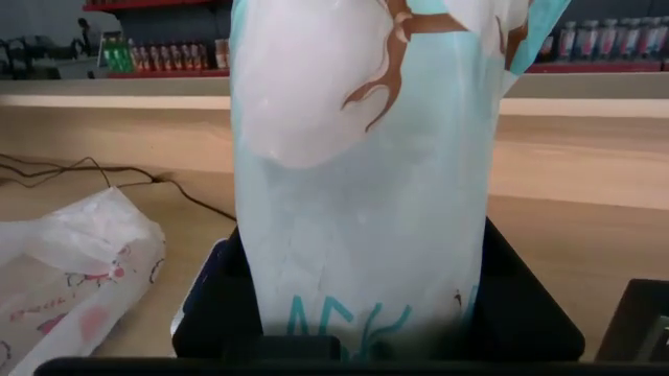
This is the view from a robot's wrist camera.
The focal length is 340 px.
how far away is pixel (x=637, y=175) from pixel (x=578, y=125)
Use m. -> 0.108 m
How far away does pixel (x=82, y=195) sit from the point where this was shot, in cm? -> 61.4 cm
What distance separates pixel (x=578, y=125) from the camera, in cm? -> 44.6 cm
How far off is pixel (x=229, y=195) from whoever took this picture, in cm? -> 58.9 cm
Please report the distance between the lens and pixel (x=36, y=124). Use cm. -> 75.5 cm
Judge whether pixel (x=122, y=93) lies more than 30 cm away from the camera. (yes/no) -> yes
